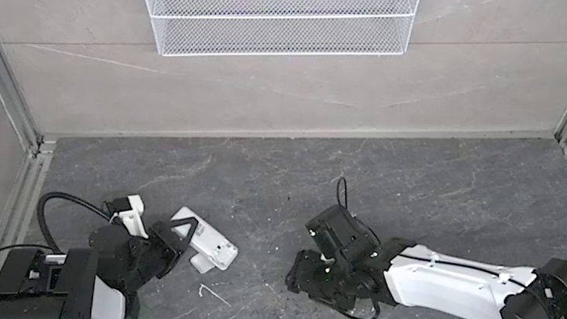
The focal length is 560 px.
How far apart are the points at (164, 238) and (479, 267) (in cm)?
49.6
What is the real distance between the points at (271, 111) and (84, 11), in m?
0.42
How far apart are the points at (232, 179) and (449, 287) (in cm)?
63.2
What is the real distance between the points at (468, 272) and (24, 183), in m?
0.97
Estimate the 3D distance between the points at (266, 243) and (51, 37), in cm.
57.2
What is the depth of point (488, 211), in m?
1.11
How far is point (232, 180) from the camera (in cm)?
115.9
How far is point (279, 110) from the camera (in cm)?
119.9
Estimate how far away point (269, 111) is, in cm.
120.2
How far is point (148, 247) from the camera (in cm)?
90.7
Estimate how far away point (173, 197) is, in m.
1.13
